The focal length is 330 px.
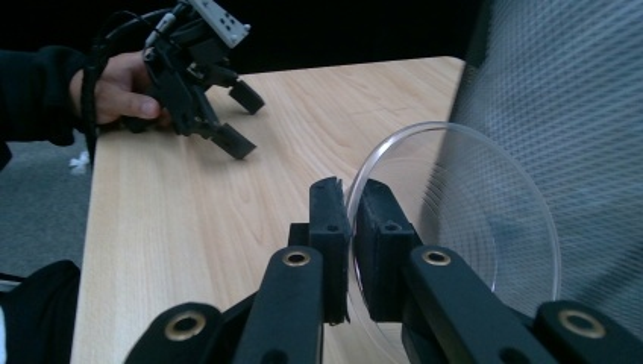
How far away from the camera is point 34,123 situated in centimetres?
32.4

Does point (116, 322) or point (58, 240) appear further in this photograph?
point (58, 240)

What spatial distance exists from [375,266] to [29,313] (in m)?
0.347

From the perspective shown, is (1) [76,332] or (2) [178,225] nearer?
(1) [76,332]

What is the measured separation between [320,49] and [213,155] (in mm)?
1237

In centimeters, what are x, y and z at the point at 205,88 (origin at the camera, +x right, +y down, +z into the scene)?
(-13.2, -10.7, 37.7)

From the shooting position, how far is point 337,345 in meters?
0.208

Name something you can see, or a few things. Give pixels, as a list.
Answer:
- clear round plastic lid [463,205]

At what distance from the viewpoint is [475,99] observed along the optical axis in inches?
7.56

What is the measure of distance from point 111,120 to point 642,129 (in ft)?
1.343

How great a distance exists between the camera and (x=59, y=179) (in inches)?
47.26

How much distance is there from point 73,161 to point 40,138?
3.813ft

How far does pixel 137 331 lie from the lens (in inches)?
8.10

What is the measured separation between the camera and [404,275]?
0.074m

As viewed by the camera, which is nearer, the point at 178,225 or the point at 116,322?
the point at 116,322

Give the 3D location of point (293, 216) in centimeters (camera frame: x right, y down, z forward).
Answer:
(-2.4, 3.0, 28.9)

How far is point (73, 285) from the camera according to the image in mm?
315

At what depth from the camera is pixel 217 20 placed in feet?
0.920
